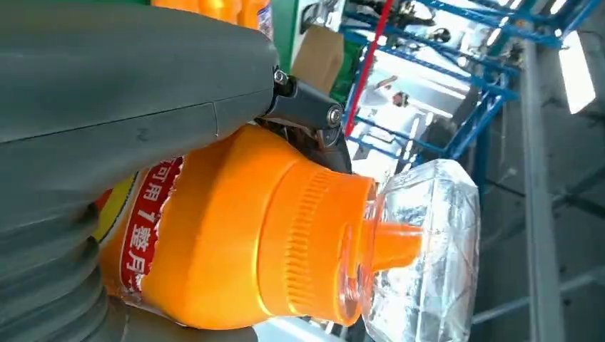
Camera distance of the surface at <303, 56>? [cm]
Maybe 88.2 cm.

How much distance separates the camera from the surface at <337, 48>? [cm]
It's 90.2 cm away.

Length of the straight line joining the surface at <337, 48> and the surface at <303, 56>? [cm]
They're about 10.5 cm apart.

